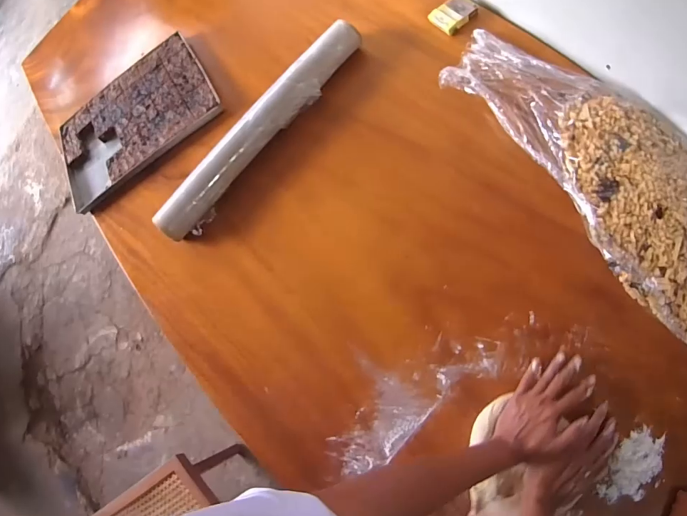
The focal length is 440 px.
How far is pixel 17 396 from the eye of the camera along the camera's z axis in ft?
5.657

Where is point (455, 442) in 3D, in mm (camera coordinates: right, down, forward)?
(171, 281, 609)

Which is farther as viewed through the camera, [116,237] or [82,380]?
[82,380]

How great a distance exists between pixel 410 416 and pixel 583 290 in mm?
334

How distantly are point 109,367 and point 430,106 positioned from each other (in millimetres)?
1683

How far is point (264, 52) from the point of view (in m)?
0.872

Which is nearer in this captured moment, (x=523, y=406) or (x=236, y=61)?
(x=523, y=406)

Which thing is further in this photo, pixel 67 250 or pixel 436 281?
pixel 67 250

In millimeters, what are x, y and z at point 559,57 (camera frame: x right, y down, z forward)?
(415, -360, 691)

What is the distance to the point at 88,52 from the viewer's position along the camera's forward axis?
3.424 feet

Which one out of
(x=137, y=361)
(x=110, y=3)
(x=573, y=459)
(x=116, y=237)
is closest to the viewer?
(x=573, y=459)

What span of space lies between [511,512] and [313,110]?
2.545 feet

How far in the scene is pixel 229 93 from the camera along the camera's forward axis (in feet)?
2.849

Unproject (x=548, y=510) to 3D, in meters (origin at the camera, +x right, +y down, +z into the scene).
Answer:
(0.290, 0.360, 0.493)

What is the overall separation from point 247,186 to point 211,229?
0.104m

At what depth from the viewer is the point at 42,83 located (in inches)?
41.87

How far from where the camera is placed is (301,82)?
2.473 feet

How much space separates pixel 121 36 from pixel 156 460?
151.0cm

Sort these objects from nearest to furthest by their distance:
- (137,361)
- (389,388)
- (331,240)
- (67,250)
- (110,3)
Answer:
(389,388) < (331,240) < (110,3) < (137,361) < (67,250)

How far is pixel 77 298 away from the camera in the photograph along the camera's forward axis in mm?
1818

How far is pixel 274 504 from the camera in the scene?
10.45 inches

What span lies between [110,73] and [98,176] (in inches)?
12.12

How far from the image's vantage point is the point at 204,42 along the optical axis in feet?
3.043
